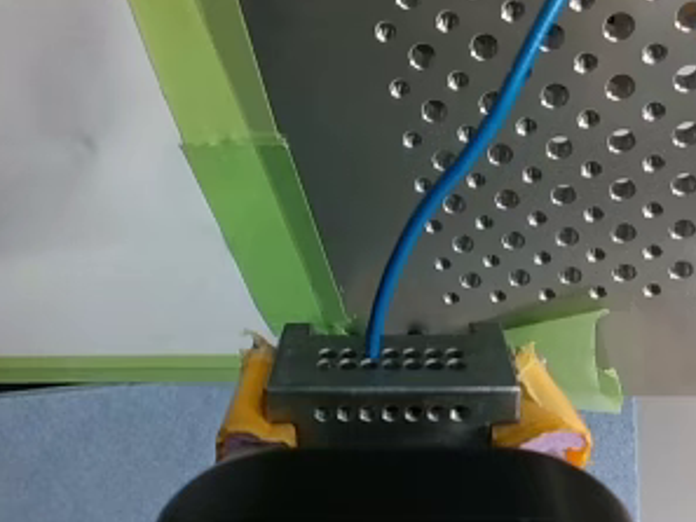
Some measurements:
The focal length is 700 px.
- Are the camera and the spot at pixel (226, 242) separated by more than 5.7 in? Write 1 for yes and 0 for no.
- 1
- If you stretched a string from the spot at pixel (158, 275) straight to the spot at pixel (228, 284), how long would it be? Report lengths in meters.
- 0.04 m
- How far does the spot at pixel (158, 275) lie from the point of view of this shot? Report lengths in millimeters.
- 343 mm
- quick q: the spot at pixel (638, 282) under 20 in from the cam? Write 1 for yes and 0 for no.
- 1
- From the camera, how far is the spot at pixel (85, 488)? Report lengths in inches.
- 18 in
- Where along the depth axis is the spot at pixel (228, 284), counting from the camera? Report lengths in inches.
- 13 in
